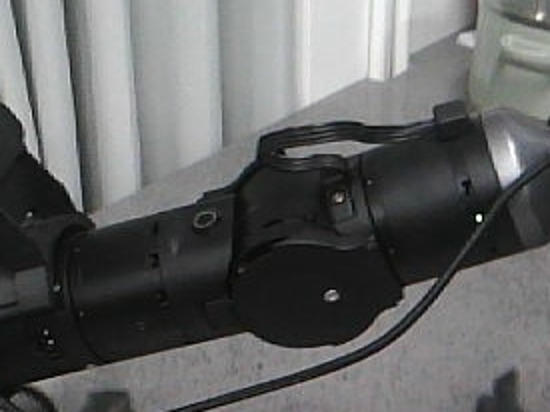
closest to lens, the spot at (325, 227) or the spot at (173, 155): The spot at (325, 227).
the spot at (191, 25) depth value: 891 millimeters.
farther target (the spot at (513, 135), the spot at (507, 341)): The spot at (507, 341).
